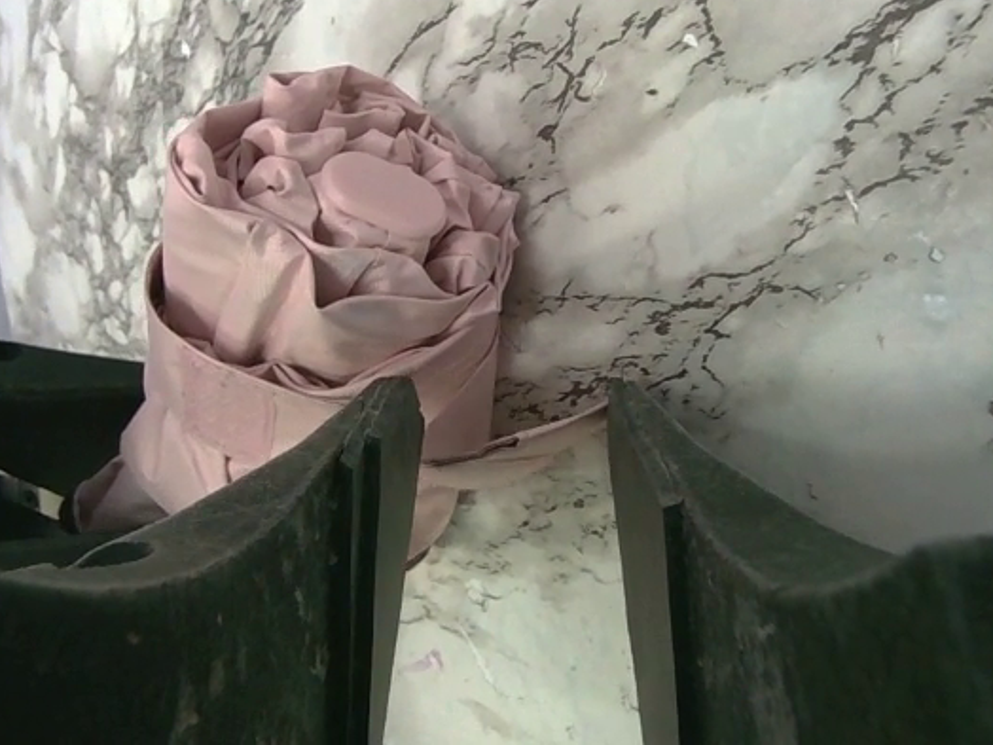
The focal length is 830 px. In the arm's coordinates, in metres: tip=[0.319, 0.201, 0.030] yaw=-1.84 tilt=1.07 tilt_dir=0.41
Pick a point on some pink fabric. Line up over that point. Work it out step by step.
Pink fabric: pixel (332, 260)
Going straight down, the gripper lands at: (583, 383)
Offset right in the image ≈ -0.010 m
Offset up in the image ≈ 0.026 m
Image right, in the arm's axes = (cos(yaw), sin(yaw)) = (cos(-1.84), sin(-1.84)) = (-0.266, -0.964)
Image up, in the arm's axes = (-sin(yaw), cos(yaw)) = (0.964, -0.266)
Move = offset right * image right + offset up * image up = -0.010 * (-0.266, -0.964) + 0.026 * (0.964, -0.266) = (0.028, 0.003) m
Target = tip + move = (0.319, 0.201) + (0.028, 0.003) = (0.347, 0.204) m
Distance to move = sqrt(0.028^2 + 0.003^2) = 0.028 m
Lined up already (within 0.02 m)? 0.028 >= 0.02, so no
